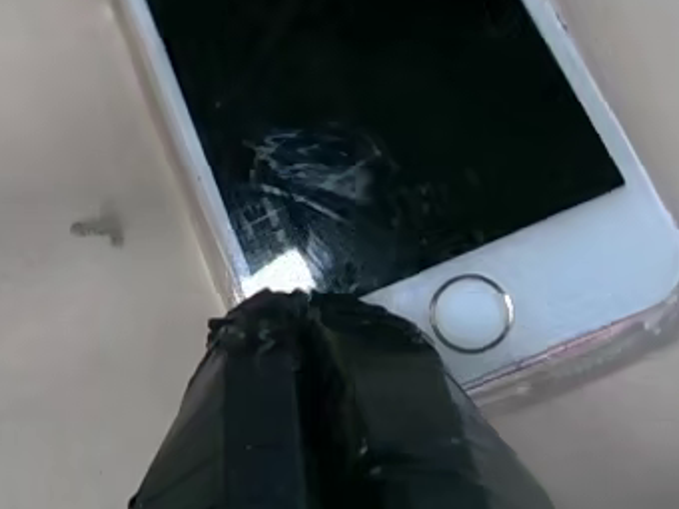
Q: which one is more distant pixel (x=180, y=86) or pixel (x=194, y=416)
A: pixel (x=180, y=86)
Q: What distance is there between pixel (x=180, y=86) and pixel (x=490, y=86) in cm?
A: around 4 cm
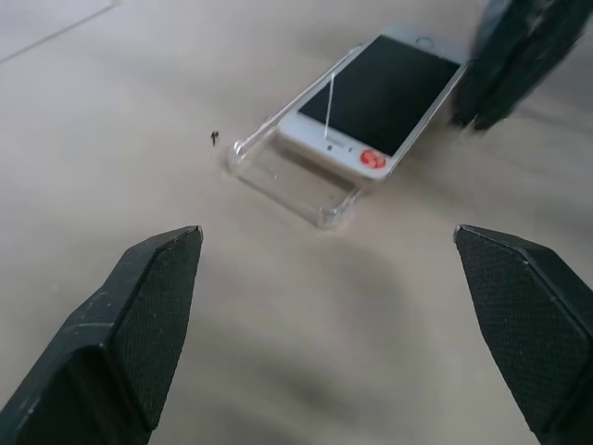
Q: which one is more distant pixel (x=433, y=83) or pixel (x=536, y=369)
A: pixel (x=433, y=83)
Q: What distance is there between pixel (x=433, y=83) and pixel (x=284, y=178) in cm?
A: around 10 cm
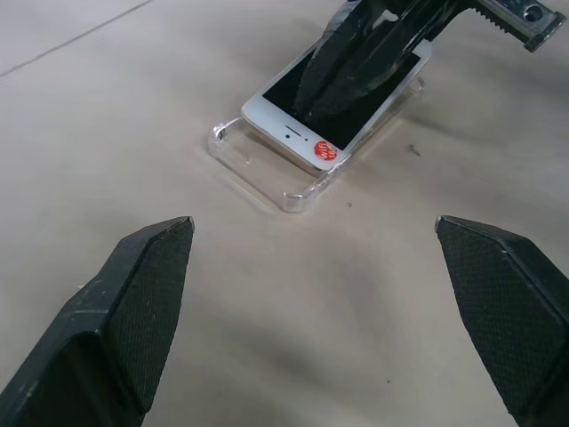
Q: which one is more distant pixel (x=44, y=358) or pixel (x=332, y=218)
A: pixel (x=332, y=218)
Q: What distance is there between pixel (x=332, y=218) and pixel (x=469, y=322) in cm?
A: around 8 cm
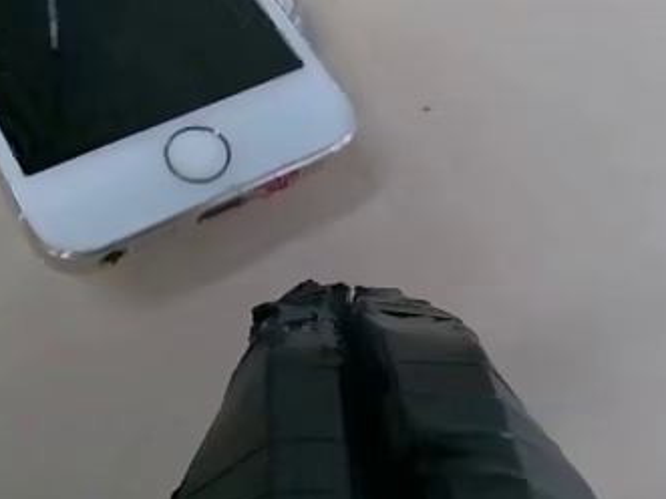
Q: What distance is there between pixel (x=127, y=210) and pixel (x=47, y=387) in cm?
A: around 3 cm
